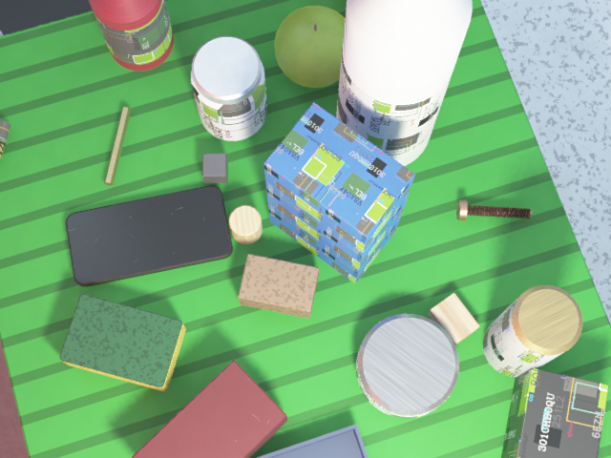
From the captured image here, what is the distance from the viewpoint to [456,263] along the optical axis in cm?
90.8

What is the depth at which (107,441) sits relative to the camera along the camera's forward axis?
2.839 ft

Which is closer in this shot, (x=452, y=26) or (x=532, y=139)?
(x=452, y=26)

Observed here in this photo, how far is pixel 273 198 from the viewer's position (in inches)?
32.93

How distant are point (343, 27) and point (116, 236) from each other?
0.27 metres

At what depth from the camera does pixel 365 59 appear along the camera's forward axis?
0.73 m

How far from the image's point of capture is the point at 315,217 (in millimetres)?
796

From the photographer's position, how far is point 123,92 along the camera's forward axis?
950 mm

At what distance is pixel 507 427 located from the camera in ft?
2.83

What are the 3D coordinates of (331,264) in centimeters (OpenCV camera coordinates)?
(2.3, 3.1, 89.8)

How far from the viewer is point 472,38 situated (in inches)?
38.05

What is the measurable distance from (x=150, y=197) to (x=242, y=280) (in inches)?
4.91

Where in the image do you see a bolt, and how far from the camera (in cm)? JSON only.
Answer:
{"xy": [490, 211], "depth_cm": 90.7}

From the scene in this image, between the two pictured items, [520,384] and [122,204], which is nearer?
[520,384]

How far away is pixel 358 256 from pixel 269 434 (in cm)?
16.4

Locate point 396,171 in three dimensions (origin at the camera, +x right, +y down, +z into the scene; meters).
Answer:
(0.068, -0.043, 0.760)

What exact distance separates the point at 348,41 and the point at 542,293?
0.24 meters

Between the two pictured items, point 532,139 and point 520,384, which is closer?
point 520,384
